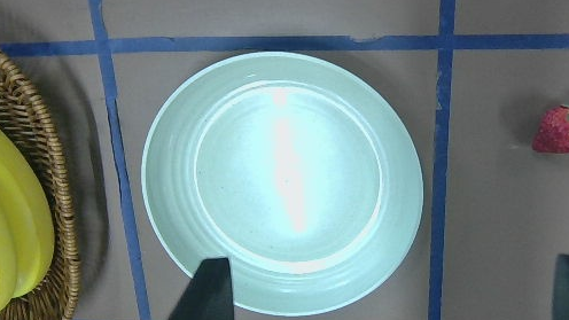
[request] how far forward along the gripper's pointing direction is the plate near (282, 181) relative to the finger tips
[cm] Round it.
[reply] About 22 cm, forward only.
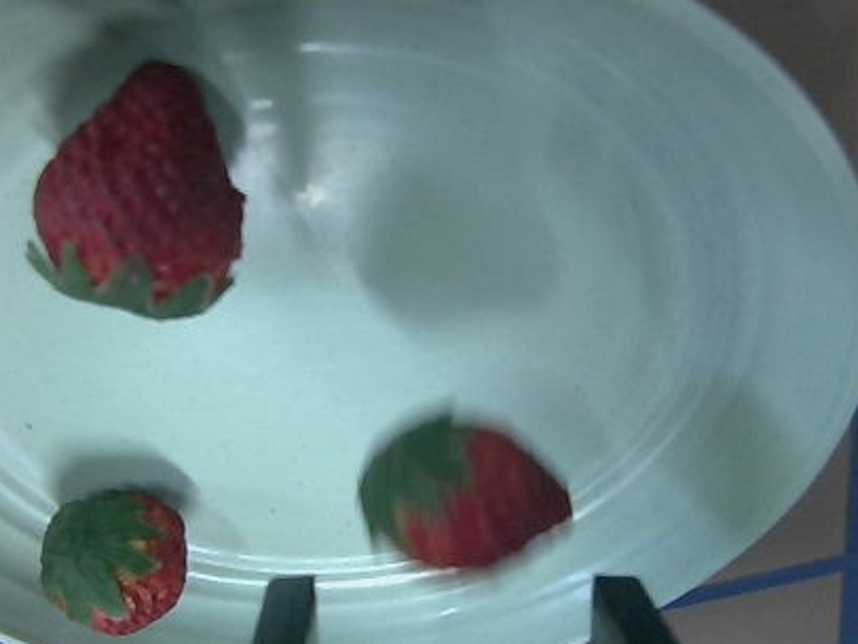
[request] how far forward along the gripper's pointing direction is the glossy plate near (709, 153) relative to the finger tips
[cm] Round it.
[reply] About 1 cm, forward only.
